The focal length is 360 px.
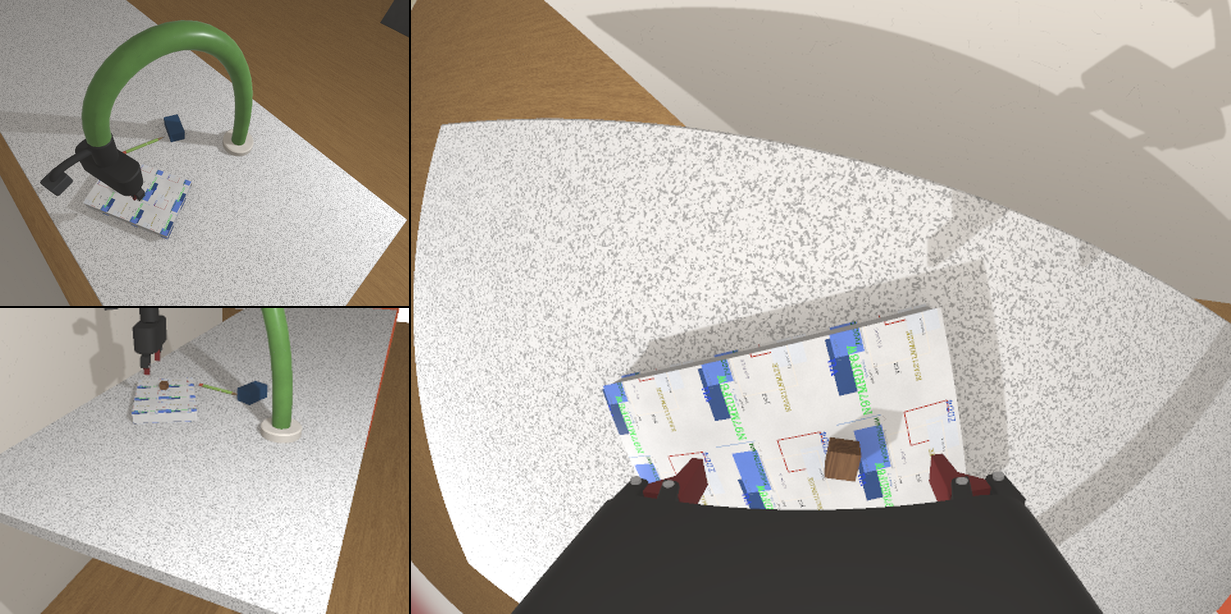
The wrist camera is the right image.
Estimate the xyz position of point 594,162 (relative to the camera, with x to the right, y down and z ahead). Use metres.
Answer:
(-0.166, -0.105, 0.215)

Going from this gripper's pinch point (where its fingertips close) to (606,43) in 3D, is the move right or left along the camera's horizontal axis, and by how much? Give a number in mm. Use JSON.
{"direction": "left", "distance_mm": 364}

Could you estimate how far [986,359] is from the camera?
0.728 ft

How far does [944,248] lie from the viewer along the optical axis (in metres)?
0.215

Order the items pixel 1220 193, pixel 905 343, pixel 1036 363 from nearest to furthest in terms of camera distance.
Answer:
1. pixel 905 343
2. pixel 1036 363
3. pixel 1220 193

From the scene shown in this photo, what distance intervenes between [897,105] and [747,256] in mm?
460

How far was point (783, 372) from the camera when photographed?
0.201m

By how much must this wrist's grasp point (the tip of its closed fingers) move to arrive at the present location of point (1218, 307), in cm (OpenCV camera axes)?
(183.4, -7.5, 79.0)

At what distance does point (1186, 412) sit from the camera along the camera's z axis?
0.222m

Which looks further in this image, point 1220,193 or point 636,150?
point 1220,193

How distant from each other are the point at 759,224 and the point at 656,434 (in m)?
0.151

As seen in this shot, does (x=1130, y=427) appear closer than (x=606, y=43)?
Yes

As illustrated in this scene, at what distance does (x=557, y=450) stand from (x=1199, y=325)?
0.610 meters

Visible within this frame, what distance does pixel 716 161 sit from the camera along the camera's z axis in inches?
8.40

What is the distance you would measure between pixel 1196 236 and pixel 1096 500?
671mm

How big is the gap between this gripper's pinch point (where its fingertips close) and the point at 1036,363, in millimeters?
176

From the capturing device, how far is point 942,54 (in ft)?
1.134

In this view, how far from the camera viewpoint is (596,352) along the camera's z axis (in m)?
0.231

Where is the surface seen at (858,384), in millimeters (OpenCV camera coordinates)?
(21, 44, 200)

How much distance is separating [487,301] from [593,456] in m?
0.173

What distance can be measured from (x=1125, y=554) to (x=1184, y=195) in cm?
55.8

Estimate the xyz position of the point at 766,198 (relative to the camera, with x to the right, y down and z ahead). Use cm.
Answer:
(-3.4, -6.7, 21.5)

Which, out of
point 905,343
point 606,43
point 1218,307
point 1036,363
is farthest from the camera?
point 1218,307

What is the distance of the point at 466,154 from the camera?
0.216 m

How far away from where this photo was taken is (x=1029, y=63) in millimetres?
296

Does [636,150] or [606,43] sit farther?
[606,43]

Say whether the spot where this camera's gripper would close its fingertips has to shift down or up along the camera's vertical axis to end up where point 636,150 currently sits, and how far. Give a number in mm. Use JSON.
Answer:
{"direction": "up", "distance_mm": 181}
